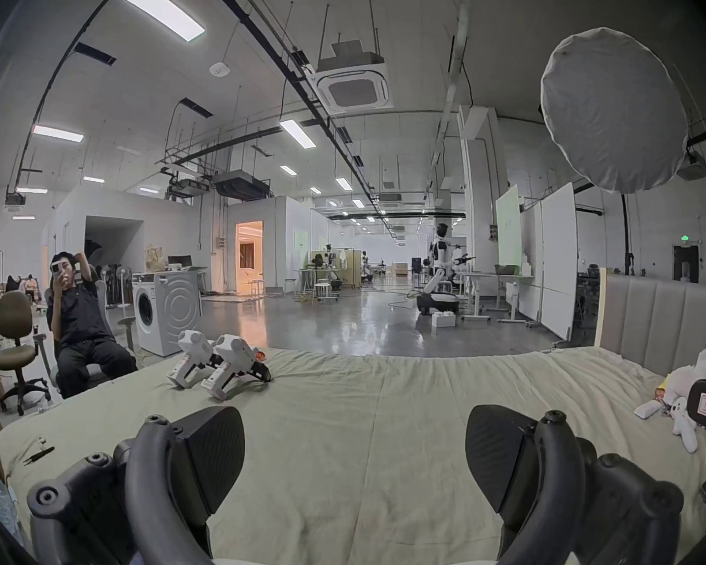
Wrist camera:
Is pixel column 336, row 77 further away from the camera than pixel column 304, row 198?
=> Nope
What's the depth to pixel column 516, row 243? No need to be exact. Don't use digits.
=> Three hundred twenty-nine centimetres
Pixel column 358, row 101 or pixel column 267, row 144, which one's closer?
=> Pixel column 358, row 101
